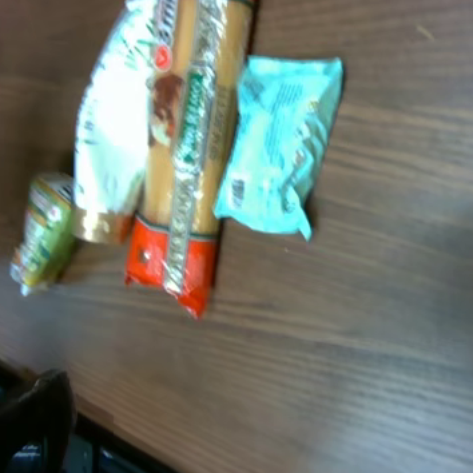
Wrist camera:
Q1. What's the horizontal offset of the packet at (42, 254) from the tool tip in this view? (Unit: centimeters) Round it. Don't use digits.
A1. left twenty-four centimetres

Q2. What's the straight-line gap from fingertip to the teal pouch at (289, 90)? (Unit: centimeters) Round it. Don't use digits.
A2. twenty-five centimetres

